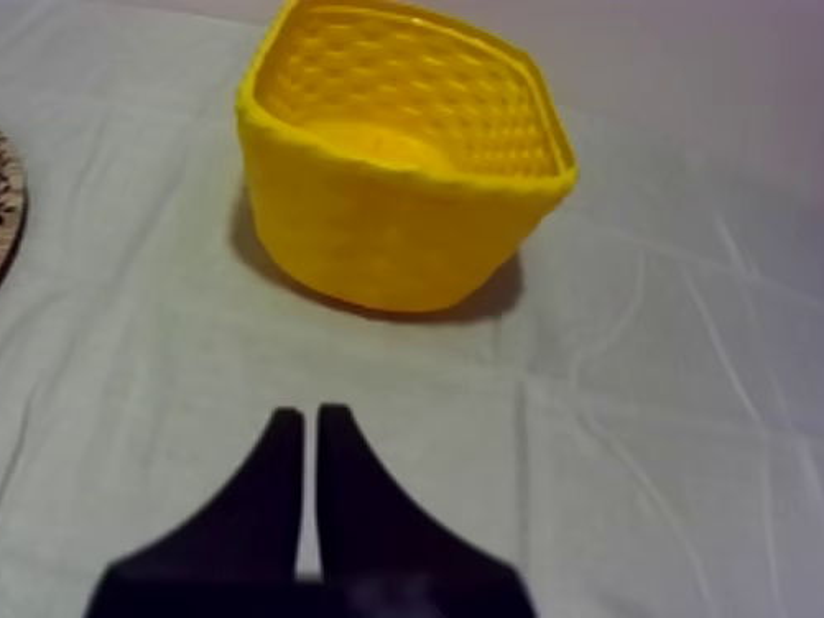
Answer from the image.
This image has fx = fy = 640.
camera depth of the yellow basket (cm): 46.7
